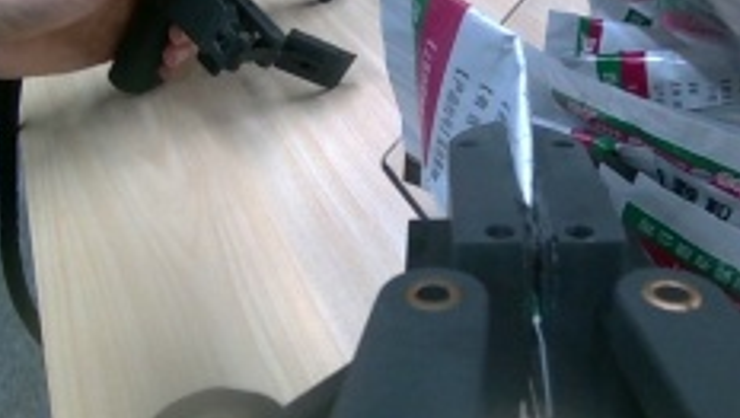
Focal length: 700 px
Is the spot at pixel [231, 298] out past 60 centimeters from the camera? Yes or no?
No
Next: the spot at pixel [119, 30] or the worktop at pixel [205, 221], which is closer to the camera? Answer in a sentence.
The worktop at pixel [205, 221] sits closer.
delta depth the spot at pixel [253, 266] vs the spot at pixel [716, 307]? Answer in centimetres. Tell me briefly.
About 25.6 centimeters.
